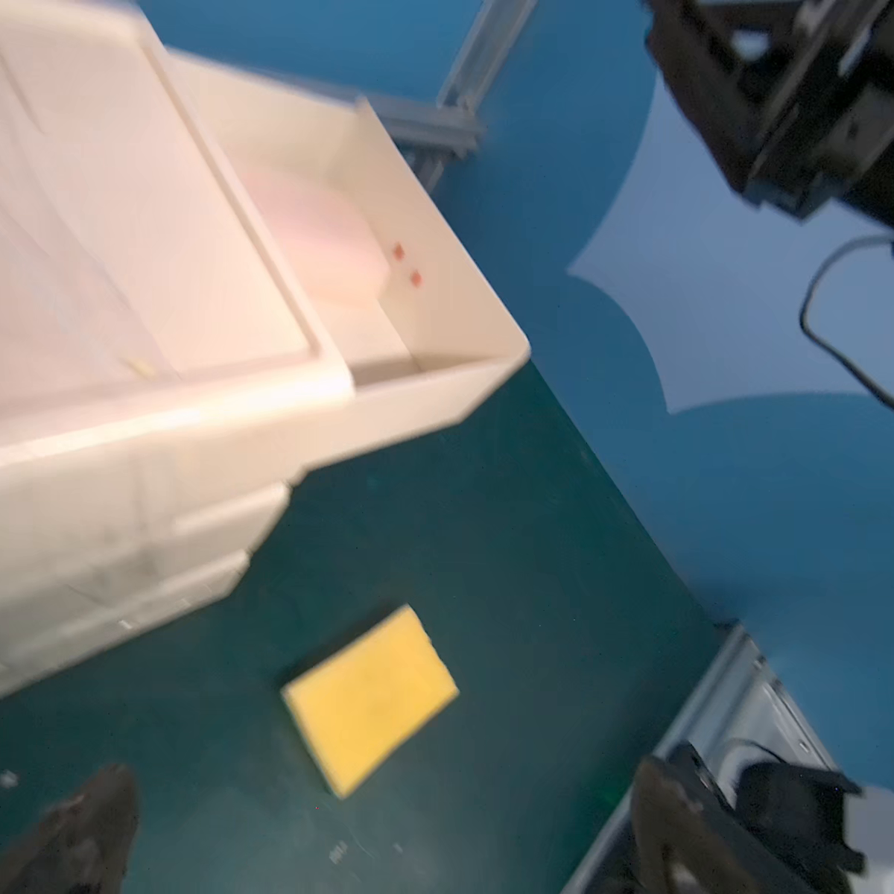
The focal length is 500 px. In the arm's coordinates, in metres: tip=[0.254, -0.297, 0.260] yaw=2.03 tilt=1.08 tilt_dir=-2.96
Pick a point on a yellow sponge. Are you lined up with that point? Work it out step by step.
Yellow sponge: at (368, 696)
Going straight down, the gripper lands at: (183, 795)
Offset right in the picture ≈ 0.105 m
Offset up in the picture ≈ 0.053 m
Picture right, in the arm's axes = (cos(yaw), sin(yaw)) = (cos(2.03), sin(2.03)) = (-0.443, 0.896)
Picture up, in the arm's axes = (-sin(yaw), cos(yaw)) = (-0.896, -0.443)
Move = offset right × picture right + offset up × picture up = 0.105 × (-0.443, 0.896) + 0.053 × (-0.896, -0.443) = (-0.094, 0.071) m
Target = tip + move = (0.254, -0.297) + (-0.094, 0.071) = (0.160, -0.226) m
Length of the move = √((-0.094)² + 0.071²) = 0.118 m
Lined up (within 0.02 m)? 0.118 ≥ 0.02, so no
